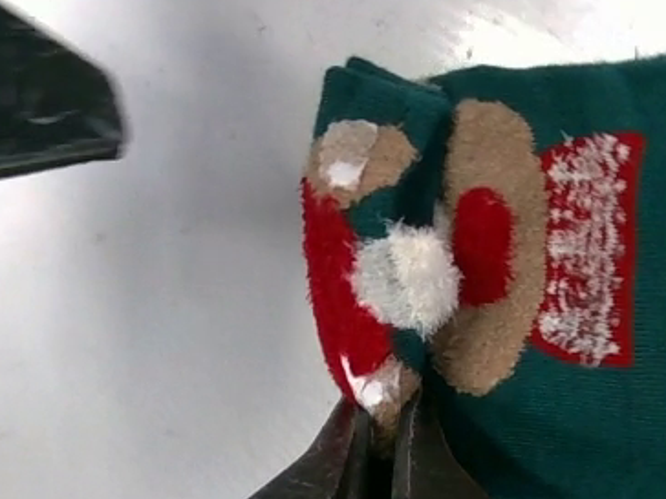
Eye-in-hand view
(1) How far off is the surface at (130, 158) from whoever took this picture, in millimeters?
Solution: 211 mm
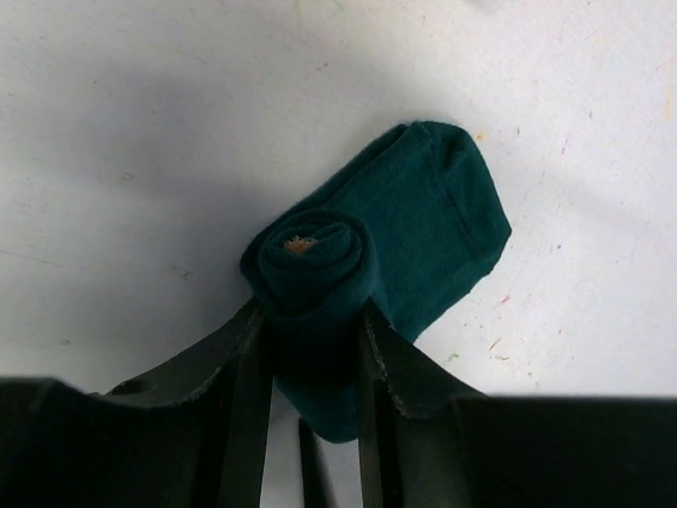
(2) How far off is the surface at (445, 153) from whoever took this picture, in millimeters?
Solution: 166 mm
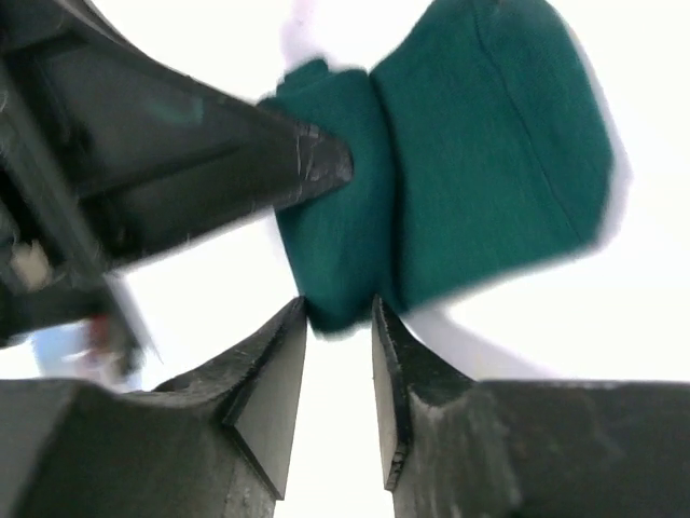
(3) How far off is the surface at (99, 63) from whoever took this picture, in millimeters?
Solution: 112 mm
